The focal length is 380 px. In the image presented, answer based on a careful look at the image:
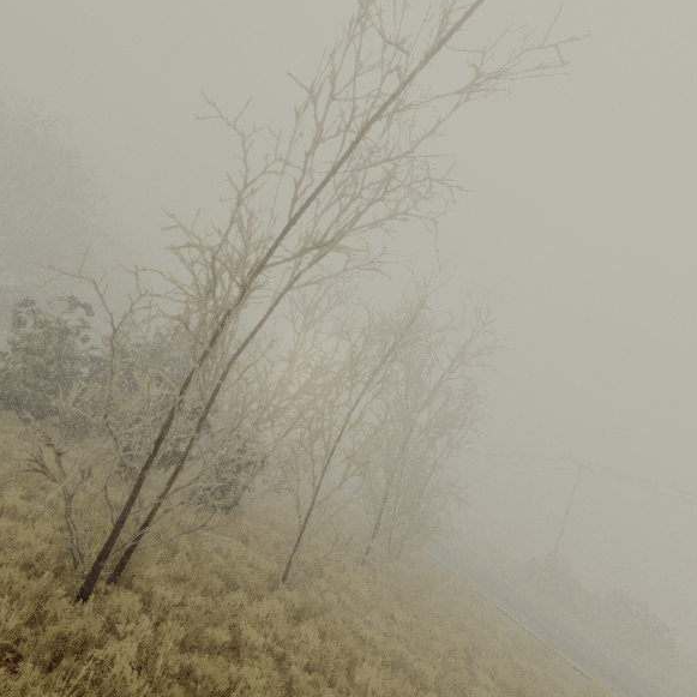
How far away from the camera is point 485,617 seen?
16.0 meters

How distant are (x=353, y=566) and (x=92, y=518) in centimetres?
988

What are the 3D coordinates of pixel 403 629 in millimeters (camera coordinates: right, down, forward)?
(1579, 8086, 10991)

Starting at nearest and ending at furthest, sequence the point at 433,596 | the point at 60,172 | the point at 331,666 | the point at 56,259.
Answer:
the point at 331,666, the point at 433,596, the point at 60,172, the point at 56,259

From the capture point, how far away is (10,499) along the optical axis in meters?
7.84

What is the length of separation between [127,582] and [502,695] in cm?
955

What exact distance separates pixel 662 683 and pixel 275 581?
23837 mm

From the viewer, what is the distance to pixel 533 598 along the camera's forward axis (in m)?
28.8

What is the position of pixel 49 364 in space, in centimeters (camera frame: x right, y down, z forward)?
(-1070, 57, 1357)

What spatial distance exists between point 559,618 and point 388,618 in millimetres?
21999

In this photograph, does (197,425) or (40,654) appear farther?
(197,425)

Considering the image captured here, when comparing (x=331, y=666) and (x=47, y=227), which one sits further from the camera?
(x=47, y=227)

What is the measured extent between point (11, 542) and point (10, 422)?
25.4 ft

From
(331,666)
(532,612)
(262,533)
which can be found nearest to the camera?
(331,666)

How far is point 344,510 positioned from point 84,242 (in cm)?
3043

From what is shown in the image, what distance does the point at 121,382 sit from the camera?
15169mm

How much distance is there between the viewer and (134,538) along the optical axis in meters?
6.94

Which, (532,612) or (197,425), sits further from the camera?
(532,612)

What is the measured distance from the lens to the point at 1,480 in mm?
8968

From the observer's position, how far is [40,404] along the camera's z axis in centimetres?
1359

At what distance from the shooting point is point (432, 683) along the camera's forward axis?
8.28 m

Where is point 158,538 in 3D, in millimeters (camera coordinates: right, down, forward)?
(-5164, 5170, 10324)
